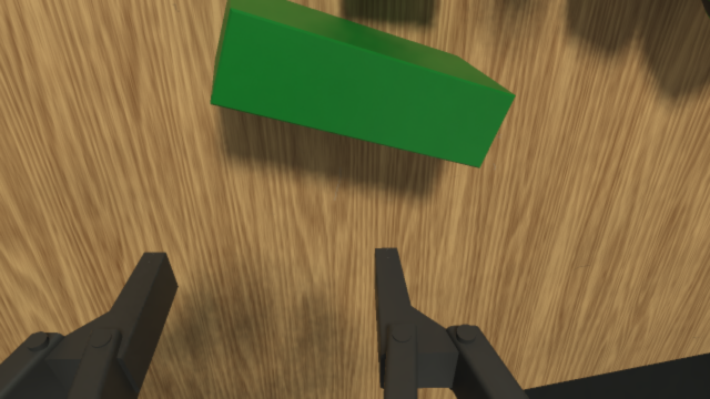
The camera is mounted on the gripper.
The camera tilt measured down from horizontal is 57 deg.
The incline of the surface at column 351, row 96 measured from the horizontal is 0 deg.
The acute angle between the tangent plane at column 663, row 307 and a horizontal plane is 0 deg.
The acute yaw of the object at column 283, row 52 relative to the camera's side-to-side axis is 19 deg.
